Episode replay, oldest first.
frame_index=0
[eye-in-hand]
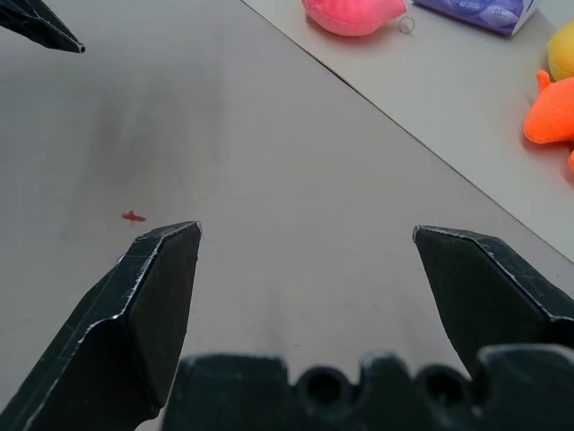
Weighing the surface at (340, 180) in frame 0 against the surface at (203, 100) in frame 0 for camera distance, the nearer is the surface at (340, 180) in frame 0.
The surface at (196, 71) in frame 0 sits 32.1 cm from the camera.
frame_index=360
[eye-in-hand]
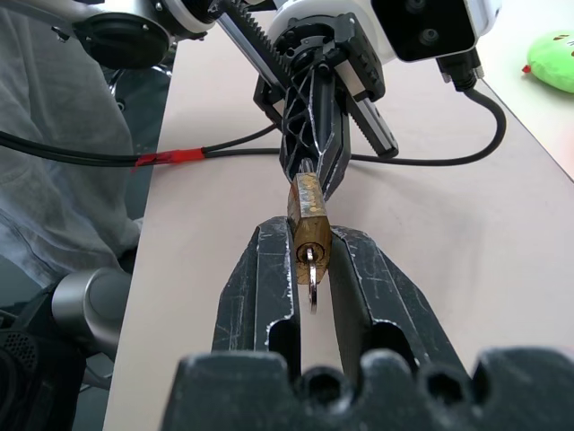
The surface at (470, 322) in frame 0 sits 7.6 cm from the camera.
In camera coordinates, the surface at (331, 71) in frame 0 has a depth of 34.3 cm.
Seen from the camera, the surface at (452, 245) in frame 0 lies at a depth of 8.3 cm.
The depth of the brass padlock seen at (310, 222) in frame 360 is 8.3 cm.
